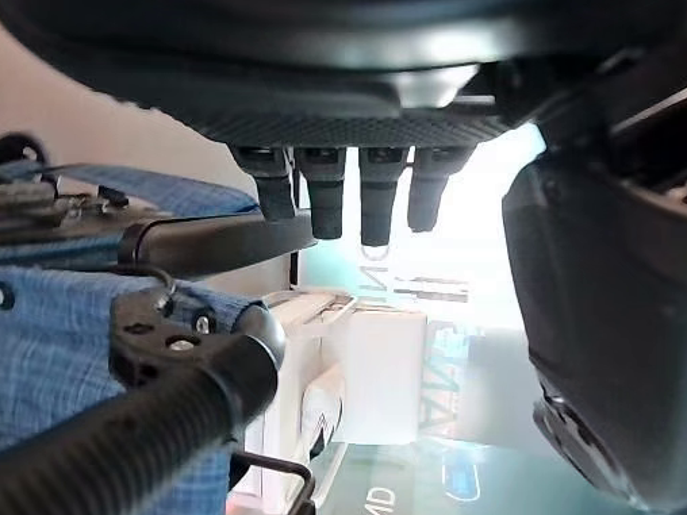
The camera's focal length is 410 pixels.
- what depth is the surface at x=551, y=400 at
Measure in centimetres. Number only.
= 7.8
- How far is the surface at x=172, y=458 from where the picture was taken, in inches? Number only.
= 4.7
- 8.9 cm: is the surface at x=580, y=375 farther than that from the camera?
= No.
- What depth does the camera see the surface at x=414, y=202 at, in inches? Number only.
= 6.0
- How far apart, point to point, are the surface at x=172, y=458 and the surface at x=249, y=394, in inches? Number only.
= 1.3
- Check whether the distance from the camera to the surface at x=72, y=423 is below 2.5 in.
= No.
